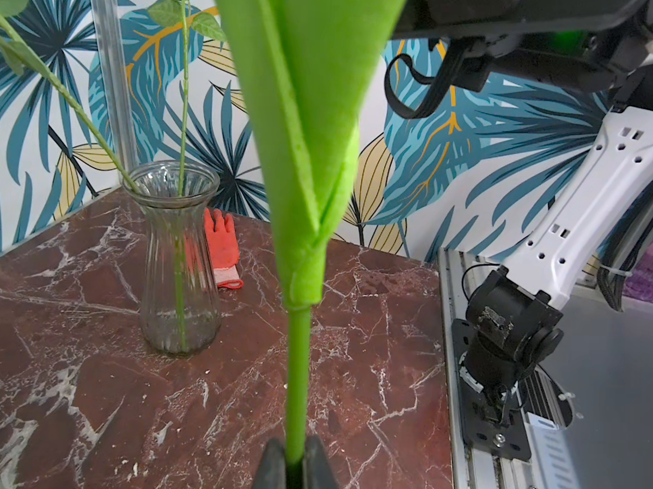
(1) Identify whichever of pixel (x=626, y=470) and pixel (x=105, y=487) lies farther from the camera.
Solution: pixel (x=626, y=470)
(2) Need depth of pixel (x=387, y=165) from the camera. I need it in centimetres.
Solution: 73.0cm
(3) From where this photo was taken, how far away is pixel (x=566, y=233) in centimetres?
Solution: 40.8cm
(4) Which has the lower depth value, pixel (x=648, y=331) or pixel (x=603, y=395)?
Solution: pixel (x=603, y=395)
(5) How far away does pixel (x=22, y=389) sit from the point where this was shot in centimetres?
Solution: 38.5cm
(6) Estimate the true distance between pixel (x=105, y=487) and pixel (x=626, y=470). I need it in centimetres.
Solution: 55.7cm
